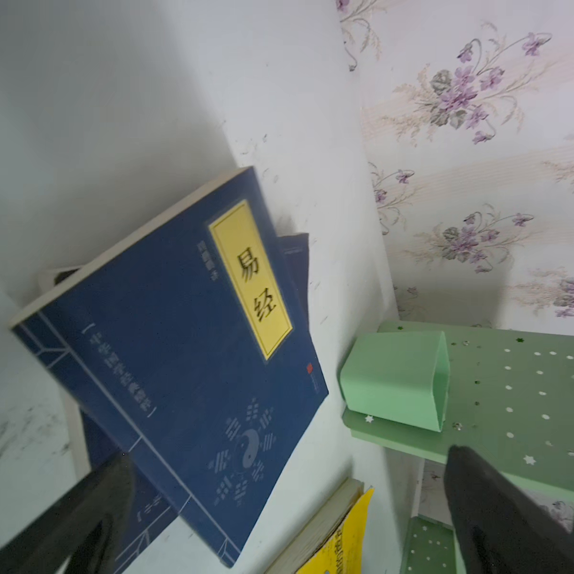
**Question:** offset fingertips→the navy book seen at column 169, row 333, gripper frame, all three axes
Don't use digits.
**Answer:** left by fifty-five millimetres; up by one millimetre; forward by sixty-three millimetres

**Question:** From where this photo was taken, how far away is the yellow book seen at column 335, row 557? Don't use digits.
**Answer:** three hundred twenty-four millimetres

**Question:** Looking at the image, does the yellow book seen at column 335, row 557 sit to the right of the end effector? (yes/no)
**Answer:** yes

